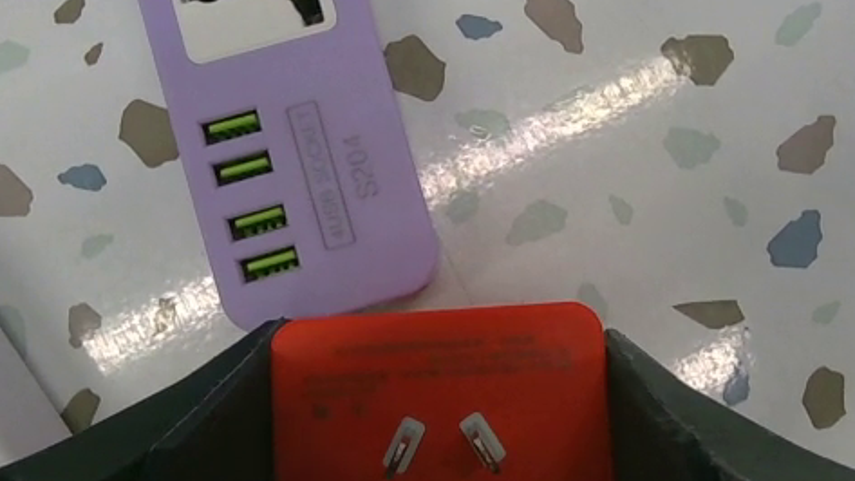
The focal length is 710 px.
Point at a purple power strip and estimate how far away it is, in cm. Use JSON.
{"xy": [351, 245], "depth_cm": 15.3}
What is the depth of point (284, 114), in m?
0.154
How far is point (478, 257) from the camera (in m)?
0.185
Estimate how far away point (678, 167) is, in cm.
19.0
